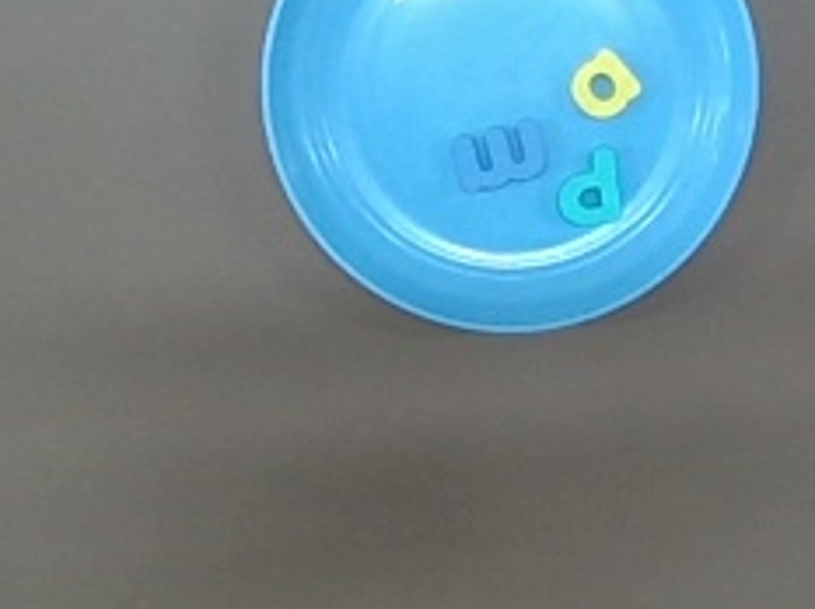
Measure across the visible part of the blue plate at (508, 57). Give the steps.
Physical size ~ 19.6 cm
Edge pixels: (264, 85), (757, 85)
Apparent size = 757 - 264 = 493 px
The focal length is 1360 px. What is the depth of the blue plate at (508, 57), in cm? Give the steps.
Depth = focal length * physical size / apparent size = 1360 * 19.6 / 493 = 54.1 cm
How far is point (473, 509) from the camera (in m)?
0.58
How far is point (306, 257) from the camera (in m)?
0.57
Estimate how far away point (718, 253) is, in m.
0.57
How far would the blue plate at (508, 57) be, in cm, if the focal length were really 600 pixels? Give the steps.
Depth = focal length * physical size / apparent size = 600 * 19.6 / 493 = 23.9 cm
